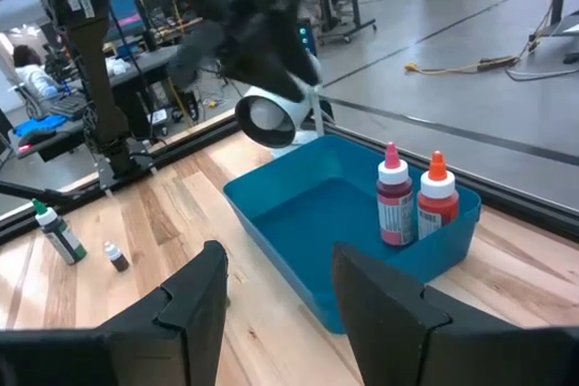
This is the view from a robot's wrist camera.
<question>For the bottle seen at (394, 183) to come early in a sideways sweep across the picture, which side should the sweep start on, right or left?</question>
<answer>right</answer>
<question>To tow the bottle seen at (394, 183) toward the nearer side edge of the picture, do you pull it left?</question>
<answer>no</answer>
